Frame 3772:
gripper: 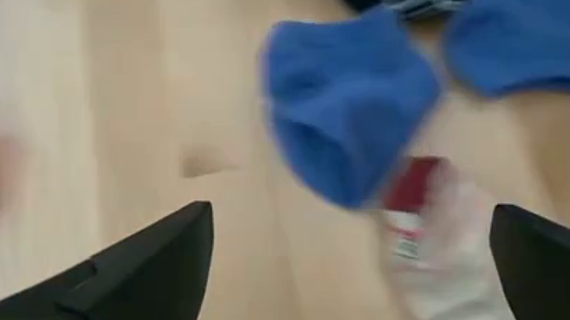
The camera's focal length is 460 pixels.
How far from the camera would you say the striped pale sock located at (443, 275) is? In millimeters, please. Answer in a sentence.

From the lens, the striped pale sock located at (443, 275) is about 226 millimeters away.

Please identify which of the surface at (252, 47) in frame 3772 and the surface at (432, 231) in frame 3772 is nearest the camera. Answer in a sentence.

In the comparison between the surface at (252, 47) in frame 3772 and the surface at (432, 231) in frame 3772, the closer to the camera is the surface at (432, 231) in frame 3772.

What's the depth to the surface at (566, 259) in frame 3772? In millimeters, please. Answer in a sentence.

As far as I can tell, the surface at (566, 259) in frame 3772 is 77 millimeters from the camera.

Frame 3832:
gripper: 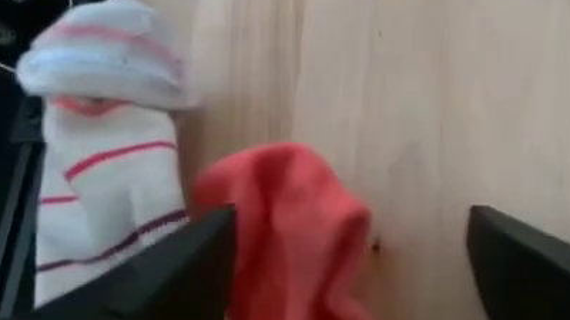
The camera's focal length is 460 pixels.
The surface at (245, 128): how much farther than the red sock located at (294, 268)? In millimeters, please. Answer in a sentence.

The surface at (245, 128) sits deeper in the scene than the red sock located at (294, 268), by 62 millimeters.

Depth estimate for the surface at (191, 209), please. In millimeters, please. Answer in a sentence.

From the viewpoint of this photo, the surface at (191, 209) is 116 millimeters away.

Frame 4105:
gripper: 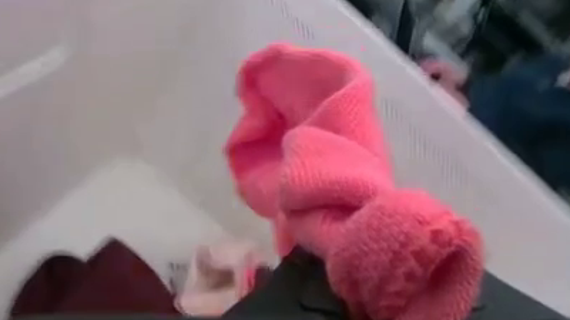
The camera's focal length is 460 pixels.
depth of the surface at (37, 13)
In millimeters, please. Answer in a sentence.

The depth of the surface at (37, 13) is 176 millimeters.

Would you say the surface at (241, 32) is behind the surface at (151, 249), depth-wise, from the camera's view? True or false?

false

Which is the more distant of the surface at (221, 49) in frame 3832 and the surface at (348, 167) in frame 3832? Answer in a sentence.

Of the surface at (221, 49) in frame 3832 and the surface at (348, 167) in frame 3832, the more remote from the camera is the surface at (221, 49) in frame 3832.

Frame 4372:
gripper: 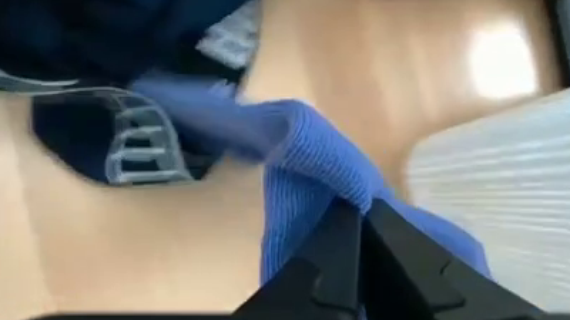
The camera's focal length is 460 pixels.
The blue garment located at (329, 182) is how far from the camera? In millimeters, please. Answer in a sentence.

From where the picture was taken, the blue garment located at (329, 182) is about 98 millimeters away.

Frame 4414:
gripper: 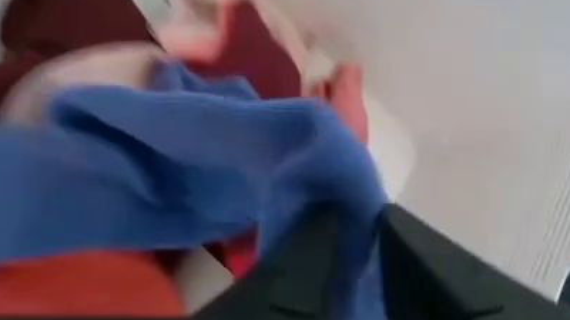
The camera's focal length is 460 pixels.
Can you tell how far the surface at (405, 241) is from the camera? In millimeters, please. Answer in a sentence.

From where the picture was taken, the surface at (405, 241) is about 81 millimeters away.

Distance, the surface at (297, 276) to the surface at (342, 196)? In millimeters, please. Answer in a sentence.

Between the surface at (297, 276) and the surface at (342, 196), the distance is 30 millimeters.

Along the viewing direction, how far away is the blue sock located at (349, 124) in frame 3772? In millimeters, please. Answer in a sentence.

The distance between the camera and the blue sock located at (349, 124) in frame 3772 comes out to 231 millimeters.

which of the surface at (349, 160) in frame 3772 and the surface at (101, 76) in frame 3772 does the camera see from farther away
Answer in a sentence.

Ranking the surface at (349, 160) in frame 3772 and the surface at (101, 76) in frame 3772 by depth, the farther comes out as the surface at (101, 76) in frame 3772.

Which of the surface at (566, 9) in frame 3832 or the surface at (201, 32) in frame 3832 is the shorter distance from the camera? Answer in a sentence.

In the depth comparison of the surface at (566, 9) in frame 3832 and the surface at (201, 32) in frame 3832, the closer one is the surface at (566, 9) in frame 3832.

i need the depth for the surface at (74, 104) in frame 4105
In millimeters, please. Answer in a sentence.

The surface at (74, 104) in frame 4105 lies at roughly 247 millimeters from the camera.

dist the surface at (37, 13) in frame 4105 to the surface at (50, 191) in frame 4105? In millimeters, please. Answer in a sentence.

As the crow flies, the surface at (37, 13) in frame 4105 to the surface at (50, 191) in frame 4105 is 161 millimeters.

